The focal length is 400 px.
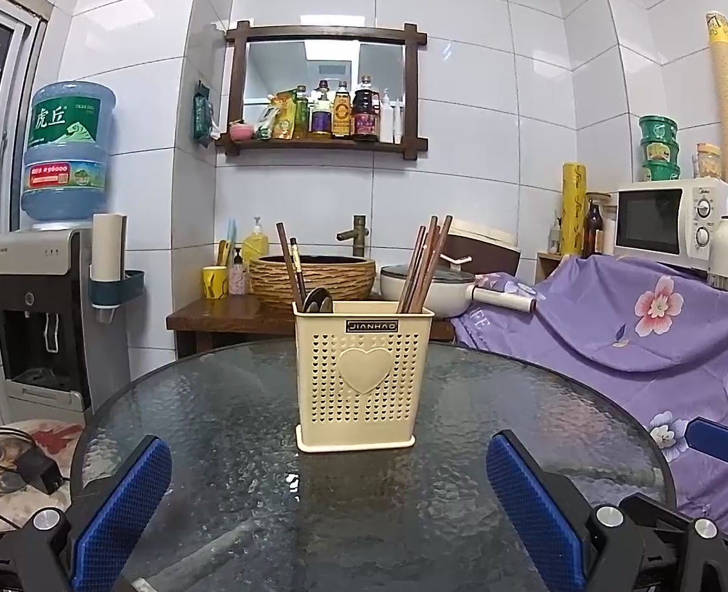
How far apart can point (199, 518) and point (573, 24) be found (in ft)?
6.853

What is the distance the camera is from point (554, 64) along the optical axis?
1.406m

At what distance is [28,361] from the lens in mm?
794

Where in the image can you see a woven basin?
(312, 276)

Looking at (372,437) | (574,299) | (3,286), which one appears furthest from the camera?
(574,299)

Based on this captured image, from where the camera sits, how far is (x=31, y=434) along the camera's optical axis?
1.576 ft

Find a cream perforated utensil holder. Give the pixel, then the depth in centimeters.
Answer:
[361, 376], 40.0 centimeters

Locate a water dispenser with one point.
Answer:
[38, 314]

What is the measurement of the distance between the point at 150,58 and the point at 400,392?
1203 mm

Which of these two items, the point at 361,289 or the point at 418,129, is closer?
the point at 361,289

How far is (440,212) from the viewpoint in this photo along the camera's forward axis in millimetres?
1483

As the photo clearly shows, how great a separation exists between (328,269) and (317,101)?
27.35 inches

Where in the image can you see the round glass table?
[267, 585]

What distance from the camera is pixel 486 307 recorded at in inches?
42.48

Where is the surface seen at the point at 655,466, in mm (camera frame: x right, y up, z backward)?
(371, -201, -359)

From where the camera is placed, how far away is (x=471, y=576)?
23.2 cm

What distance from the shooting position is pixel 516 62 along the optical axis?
55.07 inches

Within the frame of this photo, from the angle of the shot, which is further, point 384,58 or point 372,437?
point 384,58

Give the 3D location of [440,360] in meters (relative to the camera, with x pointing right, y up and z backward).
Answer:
(0.152, -0.124, -0.760)

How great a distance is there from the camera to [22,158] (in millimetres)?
804

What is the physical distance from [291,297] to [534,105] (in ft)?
4.257

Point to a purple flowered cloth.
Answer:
(672, 334)
